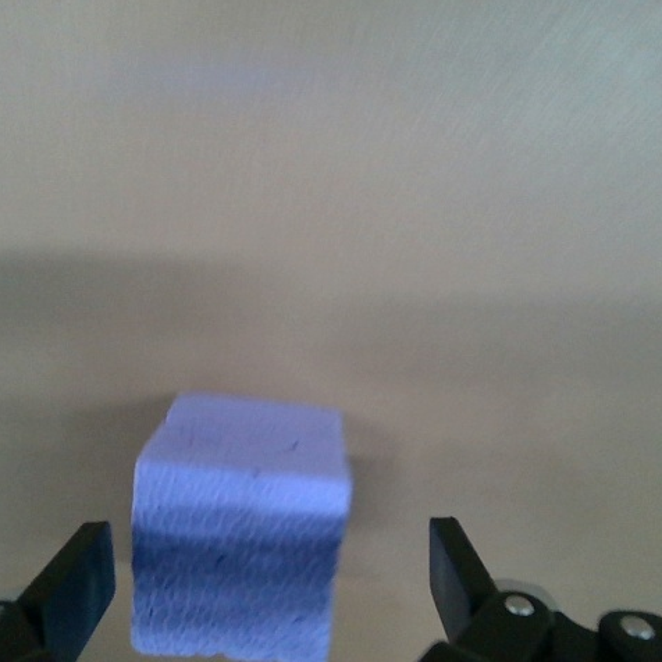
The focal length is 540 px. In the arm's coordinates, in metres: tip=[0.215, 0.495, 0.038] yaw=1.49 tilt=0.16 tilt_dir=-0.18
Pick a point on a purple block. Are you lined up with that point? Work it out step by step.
Purple block: at (239, 537)
Where the gripper would land: (274, 526)
Gap right in the picture: about -0.007 m
Gap up in the picture: about 0.013 m, ignoring height (the point only appears below the landing spot because of the viewpoint)
Picture right, in the arm's axes = (cos(yaw), sin(yaw)) = (cos(1.49), sin(1.49)) = (0.081, 0.997)
Picture up, in the arm's axes = (-sin(yaw), cos(yaw)) = (-0.997, 0.081)
Move = gap right * picture right + gap up * picture up = -0.007 * (0.081, 0.997) + 0.013 * (-0.997, 0.081) = (-0.014, -0.006) m
New position = tip + move = (0.215, 0.495) + (-0.014, -0.006) = (0.201, 0.489) m
Length of the move = sqrt((-0.014)^2 + (-0.006)^2) = 0.015 m
Lined up (within 0.02 m)? 0.015 < 0.02, so yes
